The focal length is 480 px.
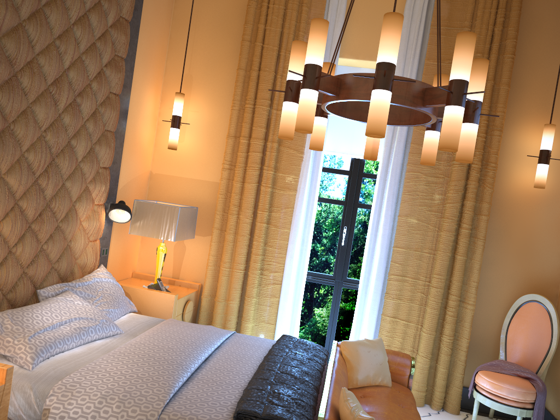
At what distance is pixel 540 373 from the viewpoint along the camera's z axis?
12.9 feet

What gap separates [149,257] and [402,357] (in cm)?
262

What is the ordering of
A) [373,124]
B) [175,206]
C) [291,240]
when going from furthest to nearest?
1. [291,240]
2. [175,206]
3. [373,124]

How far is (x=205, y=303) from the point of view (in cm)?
456

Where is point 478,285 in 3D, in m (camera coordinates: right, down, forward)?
(1.78, 0.59, 4.34)

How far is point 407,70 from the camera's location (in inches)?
169

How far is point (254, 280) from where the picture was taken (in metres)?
4.45

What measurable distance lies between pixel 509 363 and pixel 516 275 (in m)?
0.79

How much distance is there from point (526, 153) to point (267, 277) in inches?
100

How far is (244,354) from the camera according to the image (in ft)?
10.5

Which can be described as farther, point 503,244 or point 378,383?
point 503,244

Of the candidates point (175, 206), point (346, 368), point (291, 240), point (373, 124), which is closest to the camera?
point (373, 124)

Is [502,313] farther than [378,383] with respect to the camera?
Yes

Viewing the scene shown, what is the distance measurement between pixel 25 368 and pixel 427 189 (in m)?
3.31

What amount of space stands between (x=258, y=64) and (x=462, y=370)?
10.7 feet

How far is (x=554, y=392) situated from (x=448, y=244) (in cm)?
149

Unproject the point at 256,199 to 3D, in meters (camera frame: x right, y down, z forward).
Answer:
(-0.22, -0.19, 4.52)

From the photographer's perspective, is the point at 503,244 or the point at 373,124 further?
the point at 503,244

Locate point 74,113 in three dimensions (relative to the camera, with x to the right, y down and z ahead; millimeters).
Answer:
(-1400, -728, 3307)

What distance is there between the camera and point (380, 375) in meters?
3.43

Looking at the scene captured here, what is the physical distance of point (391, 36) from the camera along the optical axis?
2.09 metres

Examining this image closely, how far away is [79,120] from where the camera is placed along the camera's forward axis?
3.36 meters

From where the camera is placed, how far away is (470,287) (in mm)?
4183
